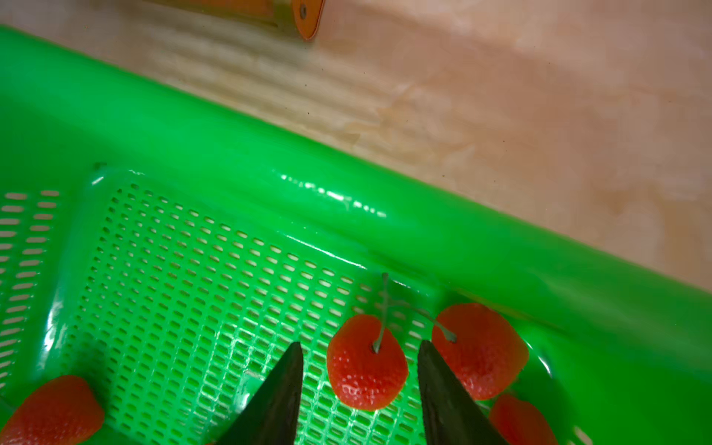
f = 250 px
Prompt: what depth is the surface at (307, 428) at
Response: roughly 150 millimeters

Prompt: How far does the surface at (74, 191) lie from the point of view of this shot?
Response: roughly 162 millimeters

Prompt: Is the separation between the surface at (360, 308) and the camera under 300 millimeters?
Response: yes

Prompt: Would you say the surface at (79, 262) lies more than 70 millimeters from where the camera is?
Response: yes

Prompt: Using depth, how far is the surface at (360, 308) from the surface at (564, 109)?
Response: roughly 155 millimeters

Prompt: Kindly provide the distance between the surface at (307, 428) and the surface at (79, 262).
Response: roughly 184 millimeters

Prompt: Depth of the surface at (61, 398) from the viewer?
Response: roughly 153 millimeters

